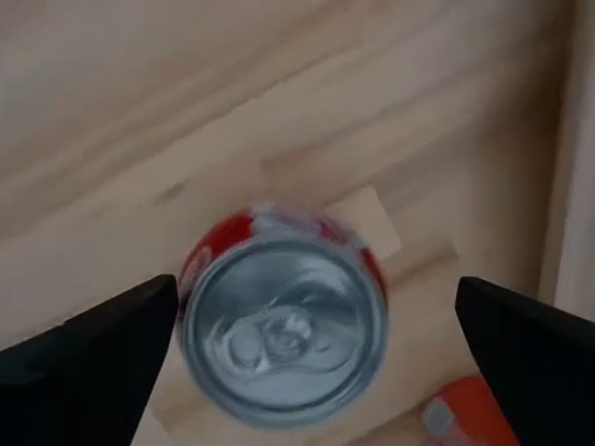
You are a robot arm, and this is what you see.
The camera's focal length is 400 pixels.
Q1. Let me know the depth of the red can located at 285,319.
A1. roughly 4 in

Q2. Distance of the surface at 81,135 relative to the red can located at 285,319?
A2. roughly 6 in

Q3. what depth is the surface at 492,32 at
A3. roughly 9 in

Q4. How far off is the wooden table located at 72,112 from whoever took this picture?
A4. roughly 8 in

